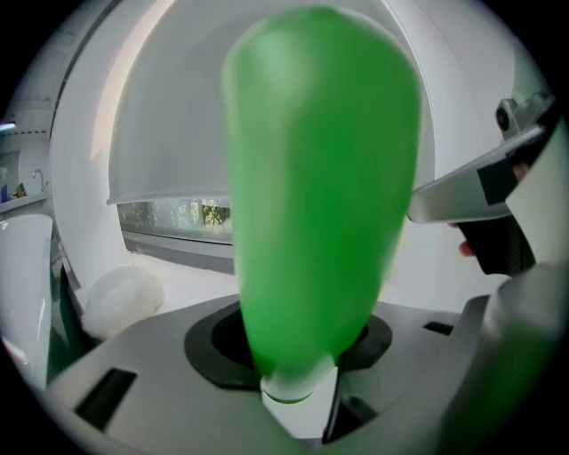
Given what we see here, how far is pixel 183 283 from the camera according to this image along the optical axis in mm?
259

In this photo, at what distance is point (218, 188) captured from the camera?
17.4 centimetres

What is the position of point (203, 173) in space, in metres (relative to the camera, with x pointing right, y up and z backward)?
(-0.118, 0.076, -0.170)

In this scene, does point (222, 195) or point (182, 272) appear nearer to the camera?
point (222, 195)

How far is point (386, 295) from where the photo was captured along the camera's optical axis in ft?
0.819

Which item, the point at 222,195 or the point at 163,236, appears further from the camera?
the point at 163,236

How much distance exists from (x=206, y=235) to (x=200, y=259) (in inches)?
4.26

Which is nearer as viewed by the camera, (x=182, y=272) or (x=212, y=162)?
(x=212, y=162)

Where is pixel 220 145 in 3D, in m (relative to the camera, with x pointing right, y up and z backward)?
(-0.089, 0.111, -0.157)

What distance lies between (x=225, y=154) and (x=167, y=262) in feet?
1.244

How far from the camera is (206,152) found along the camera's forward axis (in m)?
0.161

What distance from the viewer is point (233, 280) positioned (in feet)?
0.986

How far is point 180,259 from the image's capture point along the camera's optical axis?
324 millimetres

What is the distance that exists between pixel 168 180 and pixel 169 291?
235 millimetres

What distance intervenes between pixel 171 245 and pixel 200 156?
1.078ft

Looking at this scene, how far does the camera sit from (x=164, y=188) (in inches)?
7.21

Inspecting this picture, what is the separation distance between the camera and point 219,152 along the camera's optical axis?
0.526 ft

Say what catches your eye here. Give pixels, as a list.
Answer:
- bottle (319, 177)
